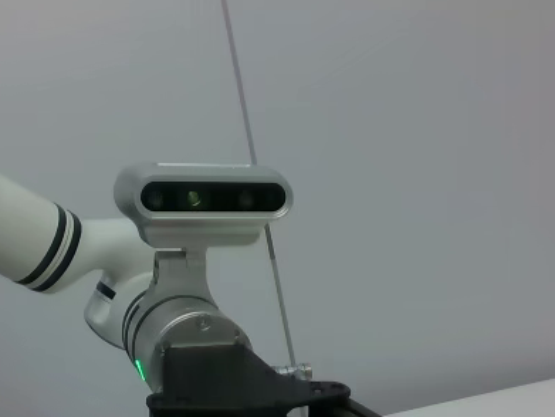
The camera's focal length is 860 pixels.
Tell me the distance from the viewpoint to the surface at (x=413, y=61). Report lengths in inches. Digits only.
34.7
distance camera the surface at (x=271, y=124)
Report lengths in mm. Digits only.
851
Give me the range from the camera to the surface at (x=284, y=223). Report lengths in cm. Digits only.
85.9
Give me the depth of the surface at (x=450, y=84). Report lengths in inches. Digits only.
35.1
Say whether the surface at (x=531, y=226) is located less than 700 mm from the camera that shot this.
Nope.
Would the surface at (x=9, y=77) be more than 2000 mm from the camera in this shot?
Nope.
